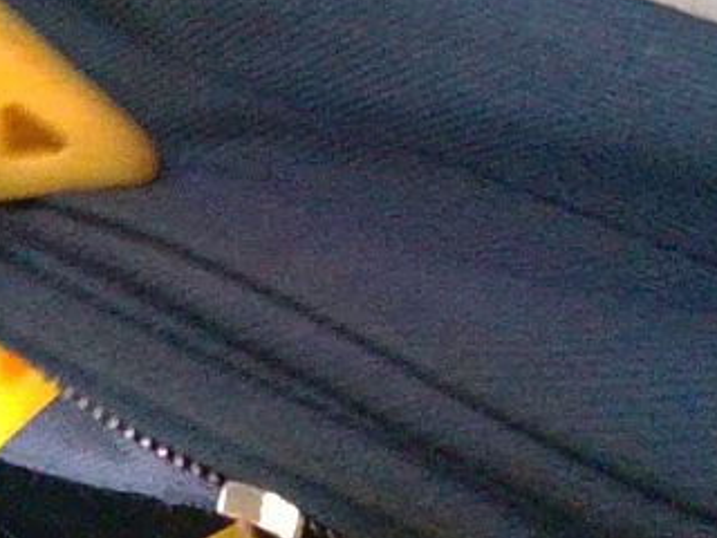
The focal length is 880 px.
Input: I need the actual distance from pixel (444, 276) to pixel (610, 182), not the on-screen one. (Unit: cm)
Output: about 1.8cm
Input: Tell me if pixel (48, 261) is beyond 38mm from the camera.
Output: yes
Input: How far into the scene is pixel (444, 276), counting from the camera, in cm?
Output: about 8.1cm
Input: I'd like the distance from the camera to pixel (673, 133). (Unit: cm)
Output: about 7.7cm
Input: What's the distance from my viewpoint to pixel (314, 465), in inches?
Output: about 3.0in
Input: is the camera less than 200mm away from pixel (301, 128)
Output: yes
